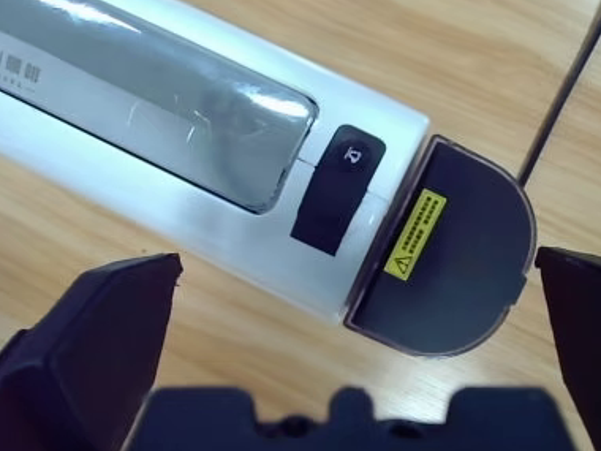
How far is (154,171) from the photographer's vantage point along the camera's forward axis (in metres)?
0.20

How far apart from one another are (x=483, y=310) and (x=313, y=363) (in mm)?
202

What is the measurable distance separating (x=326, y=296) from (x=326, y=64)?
28.3cm

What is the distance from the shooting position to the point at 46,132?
0.686 feet

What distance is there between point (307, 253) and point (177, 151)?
2.50 inches

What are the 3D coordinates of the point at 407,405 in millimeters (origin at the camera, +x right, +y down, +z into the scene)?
(88, 149, 370)

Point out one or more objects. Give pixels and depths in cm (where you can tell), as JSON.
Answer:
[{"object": "dark water tank cap", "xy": [457, 246]}, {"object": "black button", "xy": [339, 187], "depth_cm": 18.0}]

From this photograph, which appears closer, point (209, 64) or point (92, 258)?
point (209, 64)

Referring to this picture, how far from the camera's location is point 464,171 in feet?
0.74

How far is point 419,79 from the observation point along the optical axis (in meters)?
0.41

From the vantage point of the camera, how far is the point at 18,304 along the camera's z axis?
42.8 centimetres

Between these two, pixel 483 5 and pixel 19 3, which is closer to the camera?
pixel 19 3

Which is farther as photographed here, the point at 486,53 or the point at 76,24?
the point at 486,53

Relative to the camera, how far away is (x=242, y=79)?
0.632ft

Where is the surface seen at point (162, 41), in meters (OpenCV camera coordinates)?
(-0.053, -0.071, 0.201)

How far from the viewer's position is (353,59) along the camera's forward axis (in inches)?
16.50

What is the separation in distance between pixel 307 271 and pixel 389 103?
3.02 inches

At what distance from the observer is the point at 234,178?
18.8 cm
